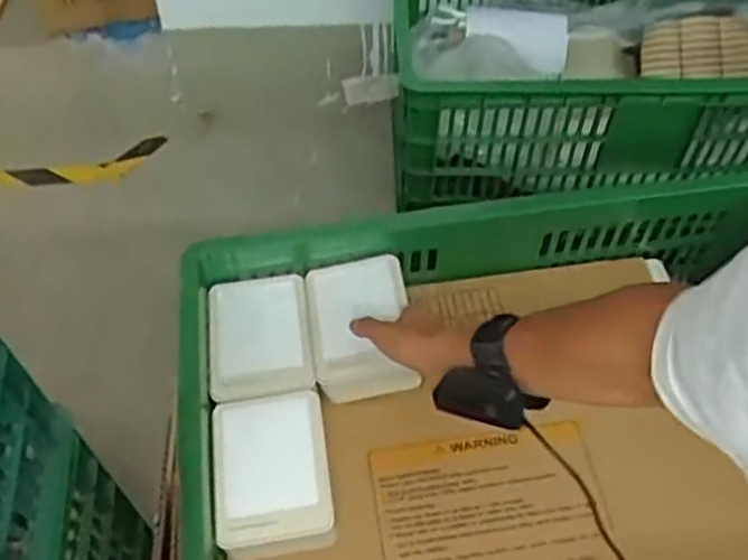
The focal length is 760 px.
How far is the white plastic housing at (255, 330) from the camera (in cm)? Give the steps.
Edge pixels: (263, 278), (263, 396)
Real span: about 12.5 cm
Apparent span = 396 - 278 = 118 px
Depth = focal length * real span / apparent span = 760 * 12.5 / 118 = 80.5 cm
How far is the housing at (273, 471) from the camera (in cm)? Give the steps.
Edge pixels: (276, 395), (275, 543)
Real span: about 13.9 cm
Apparent span = sqrt((276 - 275)^2 + (543 - 395)^2) = 148 px
Depth = focal length * real span / apparent span = 760 * 13.9 / 148 = 71.4 cm
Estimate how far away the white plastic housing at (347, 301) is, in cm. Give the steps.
Edge pixels: (349, 262), (372, 397)
Real span: about 13.8 cm
Apparent span = sqrt((372 - 349)^2 + (397 - 262)^2) = 137 px
Depth = focal length * real span / apparent span = 760 * 13.8 / 137 = 76.6 cm
